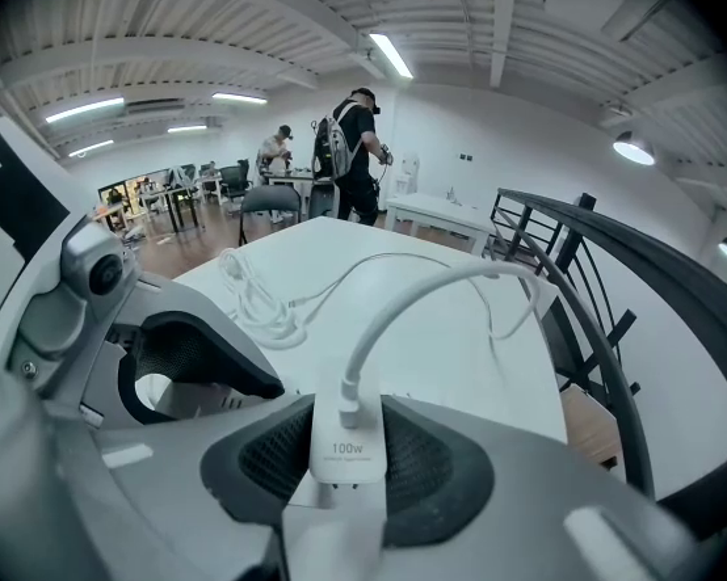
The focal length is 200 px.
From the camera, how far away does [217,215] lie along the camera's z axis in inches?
140.20

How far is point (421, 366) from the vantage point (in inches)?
7.55

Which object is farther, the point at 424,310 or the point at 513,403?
the point at 424,310

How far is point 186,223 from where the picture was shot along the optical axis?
295.6 cm

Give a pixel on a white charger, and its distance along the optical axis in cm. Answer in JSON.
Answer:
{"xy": [344, 446], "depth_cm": 8.5}

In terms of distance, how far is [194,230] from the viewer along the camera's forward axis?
2.86 m

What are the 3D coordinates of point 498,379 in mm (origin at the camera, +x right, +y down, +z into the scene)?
(148, 95, 183)

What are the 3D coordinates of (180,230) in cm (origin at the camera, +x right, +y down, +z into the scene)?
(-338.4, -118.1, 277.5)

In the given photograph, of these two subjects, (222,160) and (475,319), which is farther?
(222,160)

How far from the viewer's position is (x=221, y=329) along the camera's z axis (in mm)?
101

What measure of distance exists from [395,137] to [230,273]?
415.3 cm

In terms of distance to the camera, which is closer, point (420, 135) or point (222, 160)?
point (420, 135)

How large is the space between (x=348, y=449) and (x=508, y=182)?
158.93 inches

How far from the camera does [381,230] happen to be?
578mm

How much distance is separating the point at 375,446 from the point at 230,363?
0.10 metres

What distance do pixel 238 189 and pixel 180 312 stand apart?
4792 mm

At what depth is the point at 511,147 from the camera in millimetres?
2415

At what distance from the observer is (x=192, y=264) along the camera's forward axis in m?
1.96
